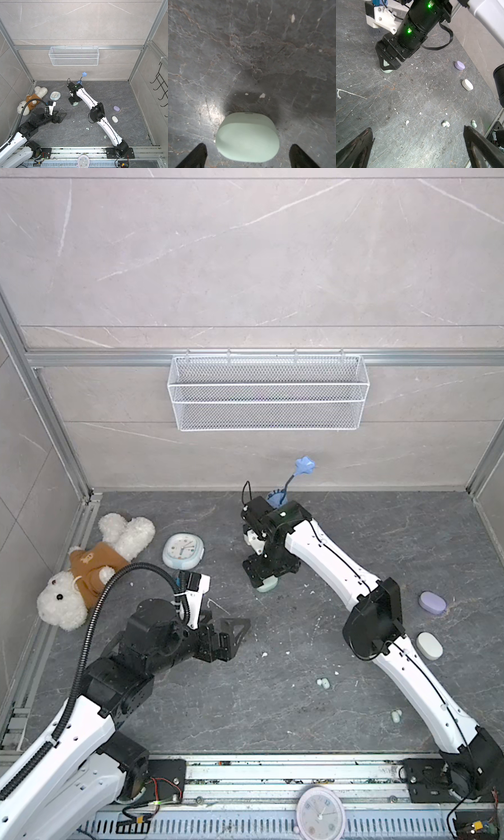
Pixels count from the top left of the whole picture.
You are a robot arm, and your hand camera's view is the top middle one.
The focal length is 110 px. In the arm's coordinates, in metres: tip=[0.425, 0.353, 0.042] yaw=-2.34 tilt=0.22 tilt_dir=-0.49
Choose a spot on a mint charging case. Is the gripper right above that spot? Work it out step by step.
Mint charging case: at (247, 141)
Spot straight below the gripper: (247, 144)
Gap right in the image ~ 0.001 m
Gap up in the image ~ 0.004 m
Image right, in the arm's axes = (cos(yaw), sin(yaw)) = (cos(-2.34), sin(-2.34)) = (-0.696, -0.718)
Image up, in the arm's axes = (-sin(yaw), cos(yaw)) = (0.718, -0.696)
Move = gap right * image right + gap up * image up = 0.001 * (-0.696, -0.718) + 0.004 * (0.718, -0.696) = (0.002, -0.004) m
Goal = tip + move = (0.425, 0.353) + (0.002, -0.004) = (0.427, 0.349) m
Distance to move = sqrt(0.002**2 + (-0.004)**2) = 0.004 m
Lined up (within 0.02 m)? 0.004 < 0.02, so yes
